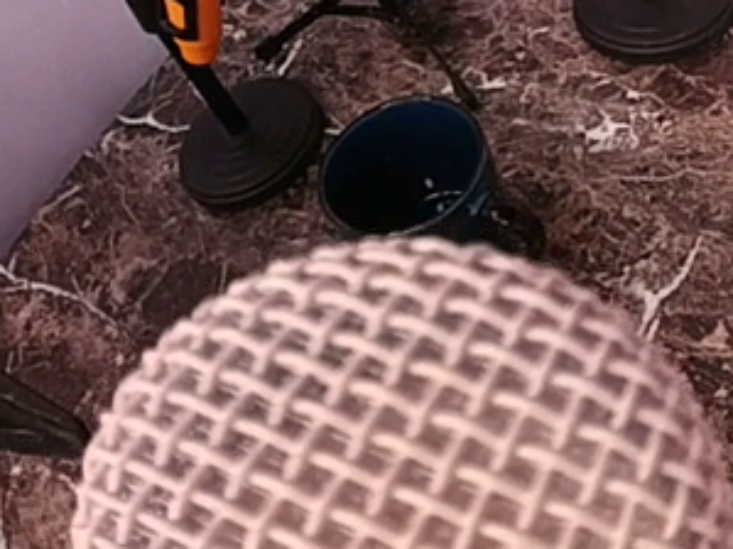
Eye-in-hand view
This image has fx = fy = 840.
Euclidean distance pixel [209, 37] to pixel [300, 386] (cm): 43.5
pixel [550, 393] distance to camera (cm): 6.6
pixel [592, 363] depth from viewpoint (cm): 6.7
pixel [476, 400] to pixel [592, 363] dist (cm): 1.0
